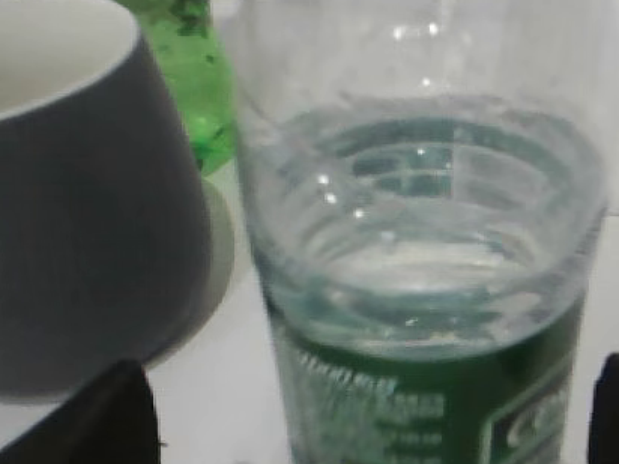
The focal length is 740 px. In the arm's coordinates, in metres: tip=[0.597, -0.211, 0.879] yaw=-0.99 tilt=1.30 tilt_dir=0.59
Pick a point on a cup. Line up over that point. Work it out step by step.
Cup: at (56, 242)
Going straight down, the gripper lands at: (377, 418)
Error right in the image ≈ -0.071 m
Error up in the image ≈ 0.057 m
Image right, in the arm's axes = (cos(yaw), sin(yaw)) = (cos(-0.99), sin(-0.99)) = (0.549, -0.836)
Image up, in the arm's axes = (-sin(yaw), cos(yaw)) = (0.836, 0.549)
Move = error right · image right + error up · image up = -0.071 · (0.549, -0.836) + 0.057 · (0.836, 0.549) = (0.009, 0.091) m
Target = tip + move = (0.597, -0.211) + (0.009, 0.091) = (0.606, -0.120) m
Length of the move = √(0.009² + 0.091²) = 0.091 m
Lined up before moving (within 0.02 m)? 0.091 ≥ 0.02, so no
